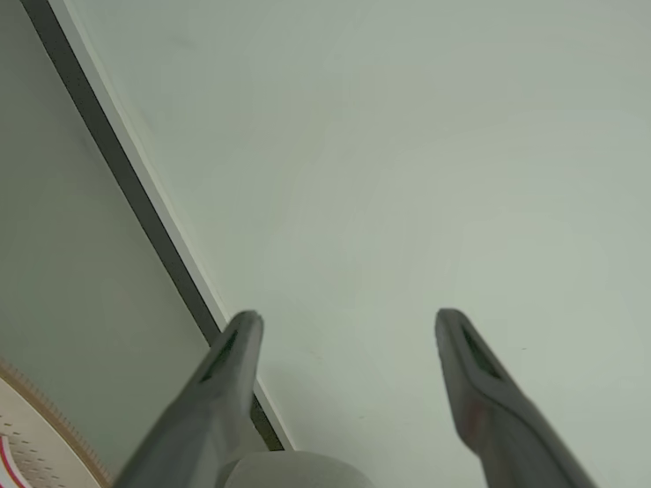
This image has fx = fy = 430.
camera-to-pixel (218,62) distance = 613 millimetres
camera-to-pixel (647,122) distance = 553 millimetres
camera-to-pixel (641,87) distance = 537 millimetres
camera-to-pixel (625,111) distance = 552 millimetres
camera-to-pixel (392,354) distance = 801 millimetres
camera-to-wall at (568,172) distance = 598 millimetres
